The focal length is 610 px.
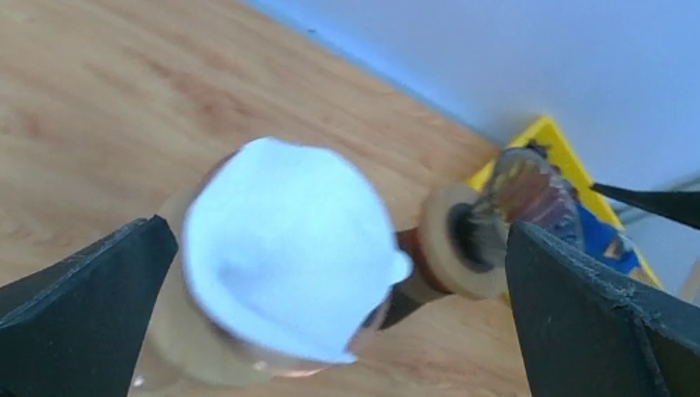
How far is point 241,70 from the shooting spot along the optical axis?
2.003 feet

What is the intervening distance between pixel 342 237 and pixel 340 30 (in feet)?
1.545

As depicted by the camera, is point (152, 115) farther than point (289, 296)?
Yes

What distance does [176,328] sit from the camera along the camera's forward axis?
32.2 cm

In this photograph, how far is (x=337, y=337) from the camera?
0.281 metres

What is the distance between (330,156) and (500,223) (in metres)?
0.219

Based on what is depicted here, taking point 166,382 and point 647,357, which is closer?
point 647,357

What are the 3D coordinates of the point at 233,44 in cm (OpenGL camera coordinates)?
(-12.1, 16.0, -61.7)

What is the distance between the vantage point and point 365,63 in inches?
29.22

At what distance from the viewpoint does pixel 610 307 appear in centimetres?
9.6

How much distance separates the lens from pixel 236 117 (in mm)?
585

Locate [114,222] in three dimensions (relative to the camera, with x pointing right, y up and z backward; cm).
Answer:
(-18.5, -1.8, -47.3)

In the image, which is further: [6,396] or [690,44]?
[690,44]

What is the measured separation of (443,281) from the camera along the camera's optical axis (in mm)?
478

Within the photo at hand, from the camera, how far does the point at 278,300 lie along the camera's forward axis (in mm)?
272

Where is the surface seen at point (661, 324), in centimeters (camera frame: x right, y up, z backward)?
(4.4, -1.8, -8.7)

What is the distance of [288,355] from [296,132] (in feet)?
1.266

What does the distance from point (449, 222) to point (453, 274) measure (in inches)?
1.73

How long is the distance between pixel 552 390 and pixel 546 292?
0.75 inches

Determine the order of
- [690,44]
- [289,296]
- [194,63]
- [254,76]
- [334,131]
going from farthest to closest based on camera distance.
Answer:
[690,44]
[334,131]
[254,76]
[194,63]
[289,296]

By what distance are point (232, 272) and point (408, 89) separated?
551 millimetres

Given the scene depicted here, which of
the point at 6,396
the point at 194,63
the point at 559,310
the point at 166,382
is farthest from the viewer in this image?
the point at 194,63

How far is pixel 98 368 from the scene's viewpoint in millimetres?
111
